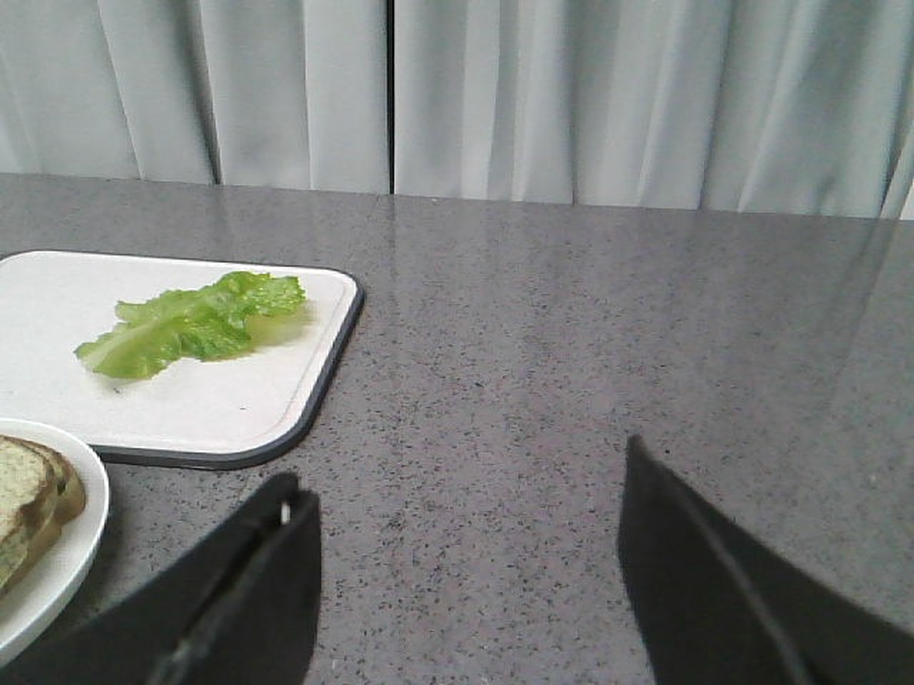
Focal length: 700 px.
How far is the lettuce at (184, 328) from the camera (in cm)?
45.2
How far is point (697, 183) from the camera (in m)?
0.770
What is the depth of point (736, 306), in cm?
58.7
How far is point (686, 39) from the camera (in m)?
0.690
